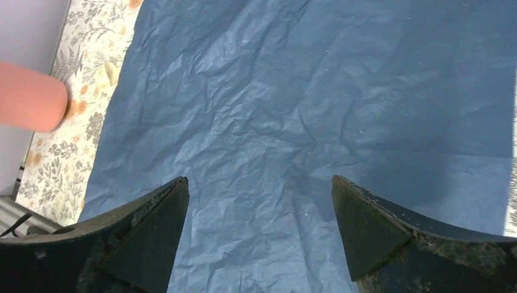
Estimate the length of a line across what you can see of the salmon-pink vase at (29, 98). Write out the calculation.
Actual size ≈ 11.5 cm
Edge pixels: (23, 128), (36, 71)
Size in the image = √((36 - 23)² + (128 - 71)²) = 58 px
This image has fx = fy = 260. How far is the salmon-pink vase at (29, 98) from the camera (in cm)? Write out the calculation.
Depth = focal length · actual size / size in the image = 260 · 11.5 / 58 = 51.6 cm
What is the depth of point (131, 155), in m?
0.437
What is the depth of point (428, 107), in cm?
26.4
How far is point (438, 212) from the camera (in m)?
0.243
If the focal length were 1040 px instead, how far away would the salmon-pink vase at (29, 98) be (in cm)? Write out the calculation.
Depth = focal length · actual size / size in the image = 1040 · 11.5 / 58 = 206.2 cm
